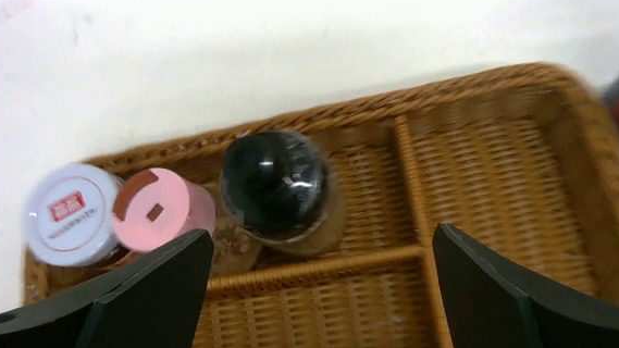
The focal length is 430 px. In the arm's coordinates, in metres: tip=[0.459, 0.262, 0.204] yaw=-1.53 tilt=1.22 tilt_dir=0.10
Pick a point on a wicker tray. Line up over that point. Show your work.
Wicker tray: at (327, 346)
Where the gripper would land: (366, 286)
Offset right in the picture: about -0.029 m
Offset up in the picture: about -0.041 m
Picture right, in the arm's axes = (cos(yaw), sin(yaw)) = (cos(-1.53), sin(-1.53)) = (0.041, -0.999)
Picture up, in the arm's axes = (-sin(yaw), cos(yaw)) = (0.999, 0.041)
Move = offset right * picture right + offset up * picture up = -0.029 * (0.041, -0.999) + (-0.041) * (0.999, 0.041) = (-0.042, 0.027) m
New position = tip + move = (0.459, 0.262) + (-0.042, 0.027) = (0.417, 0.289) m
Distance to move = sqrt((-0.042)^2 + 0.027^2) = 0.050 m
Already lined up (within 0.02 m)? 0.050 >= 0.02, so no
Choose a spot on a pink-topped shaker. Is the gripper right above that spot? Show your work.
Pink-topped shaker: at (158, 204)
Where the gripper would land: (366, 286)
Offset right in the picture: about -0.101 m
Offset up in the picture: about 0.033 m
Picture right, in the arm's axes = (cos(yaw), sin(yaw)) = (cos(-1.53), sin(-1.53)) = (0.041, -0.999)
Picture up, in the arm's axes = (-sin(yaw), cos(yaw)) = (0.999, 0.041)
Move = offset right * picture right + offset up * picture up = -0.101 * (0.041, -0.999) + 0.033 * (0.999, 0.041) = (0.029, 0.102) m
New position = tip + move = (0.459, 0.262) + (0.029, 0.102) = (0.488, 0.364) m
Distance to move = sqrt(0.029^2 + 0.102^2) = 0.106 m
Lined up (within 0.02 m)? 0.106 >= 0.02, so no
